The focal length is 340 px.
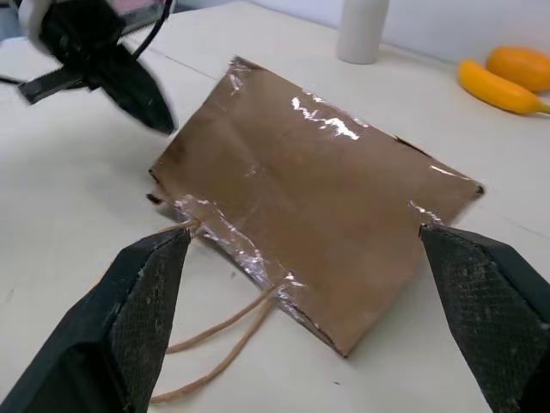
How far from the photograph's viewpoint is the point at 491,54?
58.1cm

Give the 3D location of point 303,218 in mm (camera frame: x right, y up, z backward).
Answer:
(22, -8, -228)

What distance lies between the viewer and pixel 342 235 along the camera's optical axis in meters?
0.215

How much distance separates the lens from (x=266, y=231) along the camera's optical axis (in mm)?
240

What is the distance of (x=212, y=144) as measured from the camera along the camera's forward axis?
0.883ft

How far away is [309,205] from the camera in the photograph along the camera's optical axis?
227mm

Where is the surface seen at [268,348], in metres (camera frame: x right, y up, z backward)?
(-0.002, -0.085, -0.203)

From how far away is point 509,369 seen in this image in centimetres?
6.4

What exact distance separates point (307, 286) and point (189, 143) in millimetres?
149

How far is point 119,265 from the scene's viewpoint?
7.2 cm

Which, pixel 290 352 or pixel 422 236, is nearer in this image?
pixel 422 236

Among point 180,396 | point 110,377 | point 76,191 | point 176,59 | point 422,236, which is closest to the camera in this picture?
point 110,377

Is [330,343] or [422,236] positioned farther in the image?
[330,343]

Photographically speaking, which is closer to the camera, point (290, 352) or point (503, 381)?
point (503, 381)

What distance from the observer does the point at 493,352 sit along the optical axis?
69mm

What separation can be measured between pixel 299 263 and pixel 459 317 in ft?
0.483

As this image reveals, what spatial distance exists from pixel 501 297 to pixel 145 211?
0.259 meters

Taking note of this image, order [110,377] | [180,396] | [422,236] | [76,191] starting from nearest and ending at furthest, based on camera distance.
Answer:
[110,377] < [422,236] < [180,396] < [76,191]

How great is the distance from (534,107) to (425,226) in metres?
0.509

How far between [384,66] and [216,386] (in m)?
0.557

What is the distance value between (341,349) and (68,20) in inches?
10.62

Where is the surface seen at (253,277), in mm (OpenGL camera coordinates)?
(-13, -49, -236)

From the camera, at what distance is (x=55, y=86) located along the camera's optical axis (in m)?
0.236
